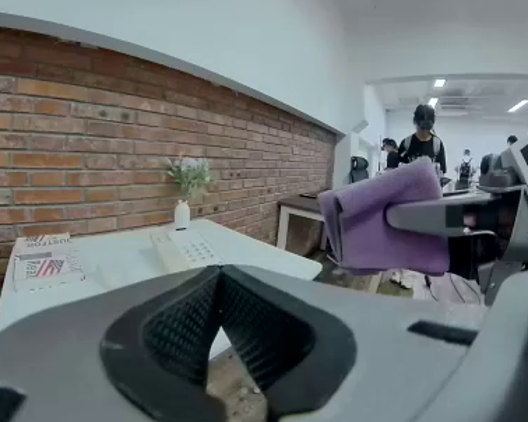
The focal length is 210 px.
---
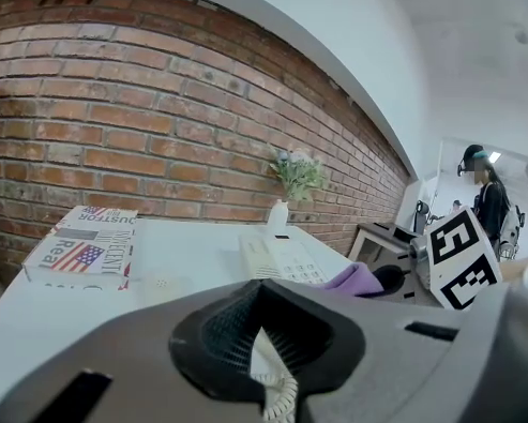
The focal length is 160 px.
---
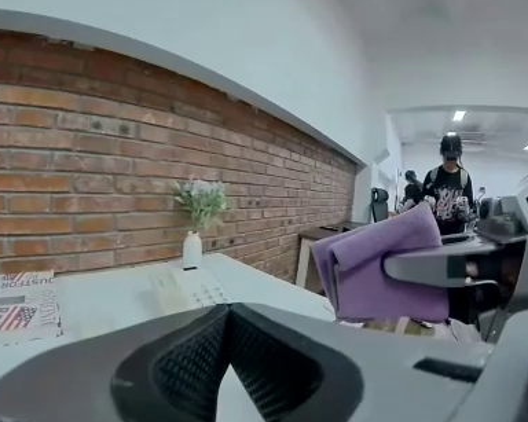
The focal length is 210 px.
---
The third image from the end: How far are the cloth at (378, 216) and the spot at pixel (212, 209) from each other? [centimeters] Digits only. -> 95.4
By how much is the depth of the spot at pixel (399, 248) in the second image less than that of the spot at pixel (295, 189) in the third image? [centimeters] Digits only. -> 43.5
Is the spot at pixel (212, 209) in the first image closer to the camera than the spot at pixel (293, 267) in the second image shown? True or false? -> False
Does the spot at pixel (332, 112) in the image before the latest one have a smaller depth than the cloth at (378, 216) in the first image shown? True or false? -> False
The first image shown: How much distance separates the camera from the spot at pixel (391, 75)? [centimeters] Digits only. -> 215.8
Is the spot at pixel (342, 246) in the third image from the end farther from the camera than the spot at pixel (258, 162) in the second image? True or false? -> False
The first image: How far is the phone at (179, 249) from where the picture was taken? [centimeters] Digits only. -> 57.5
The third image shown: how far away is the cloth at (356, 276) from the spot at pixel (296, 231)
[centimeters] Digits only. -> 123.7
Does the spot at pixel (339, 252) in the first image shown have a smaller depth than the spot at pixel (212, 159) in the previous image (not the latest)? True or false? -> True
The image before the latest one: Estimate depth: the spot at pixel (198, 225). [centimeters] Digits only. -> 48.6
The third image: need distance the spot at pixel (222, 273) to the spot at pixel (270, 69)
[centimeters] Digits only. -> 87.0
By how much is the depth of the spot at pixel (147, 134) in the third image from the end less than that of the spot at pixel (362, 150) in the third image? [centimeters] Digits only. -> 139.5
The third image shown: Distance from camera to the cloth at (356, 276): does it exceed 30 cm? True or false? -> False
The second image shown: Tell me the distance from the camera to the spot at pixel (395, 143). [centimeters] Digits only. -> 98.3
